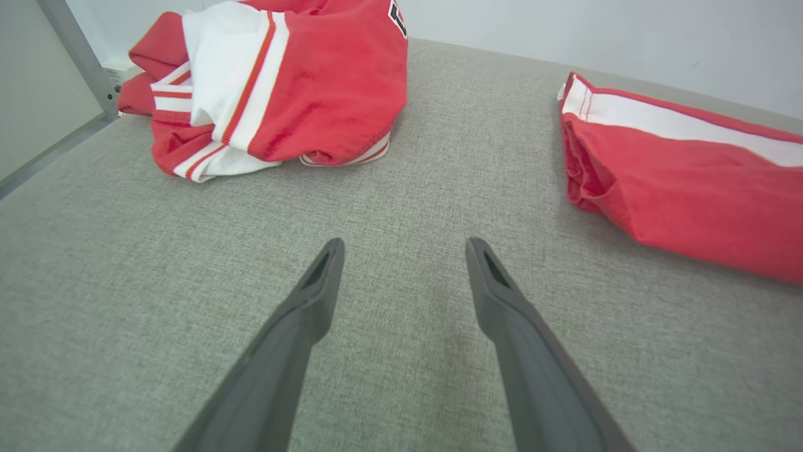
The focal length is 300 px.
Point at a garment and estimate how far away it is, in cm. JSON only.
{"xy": [271, 83], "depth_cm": 14.7}
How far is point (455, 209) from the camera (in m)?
0.154
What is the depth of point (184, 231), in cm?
14.1
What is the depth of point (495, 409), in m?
0.107
